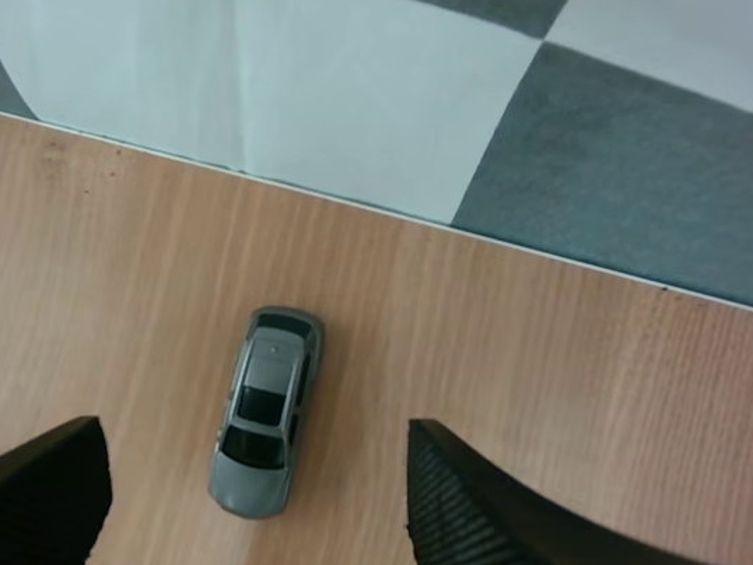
**Question:** how long the car in real life
**Answer:** 6.6 cm

**Question:** Let's figure out how wide the car is.
**Answer:** 2.4 cm

**Question:** Guess how far the car is from the lens.
**Answer:** 16.4 cm

